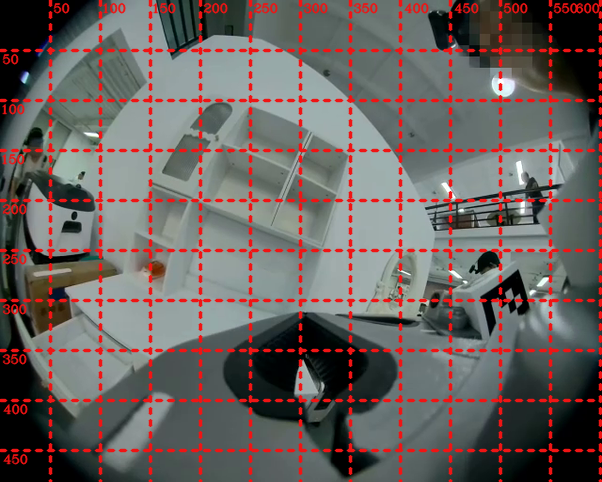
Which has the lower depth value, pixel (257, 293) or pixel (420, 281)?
Pixel (257, 293).

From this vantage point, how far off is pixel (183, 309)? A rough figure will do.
Approximately 50 centimeters.

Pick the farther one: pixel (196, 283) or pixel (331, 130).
Pixel (331, 130).

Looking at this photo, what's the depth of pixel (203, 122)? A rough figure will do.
Approximately 54 centimeters.

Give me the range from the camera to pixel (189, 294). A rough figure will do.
Approximately 65 centimeters.

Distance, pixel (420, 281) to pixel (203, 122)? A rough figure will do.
Approximately 237 centimeters.

